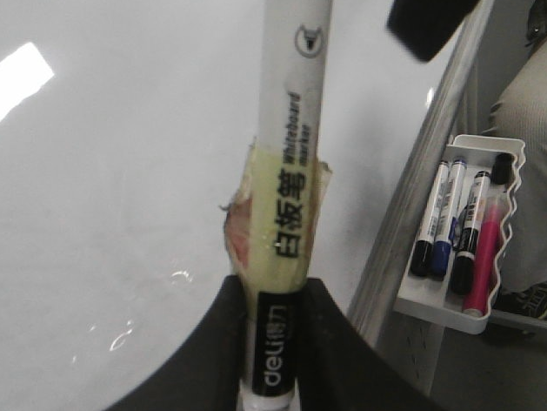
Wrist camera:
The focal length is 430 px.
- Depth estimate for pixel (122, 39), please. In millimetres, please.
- Approx. 189 millimetres
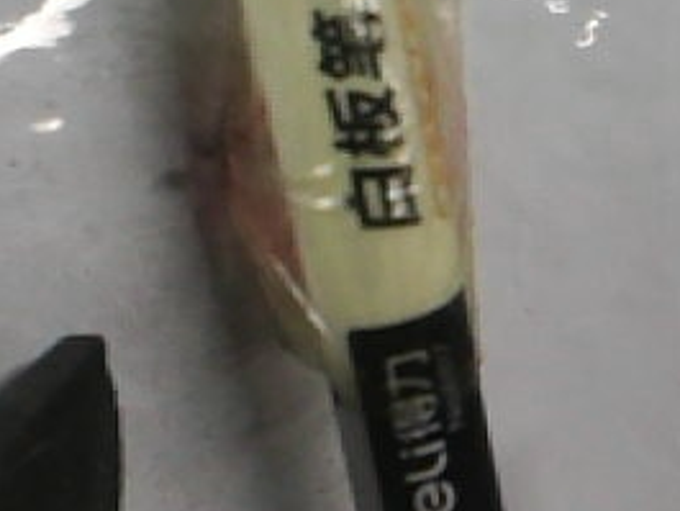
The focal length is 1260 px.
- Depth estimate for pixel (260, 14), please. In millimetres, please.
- Approx. 110 millimetres
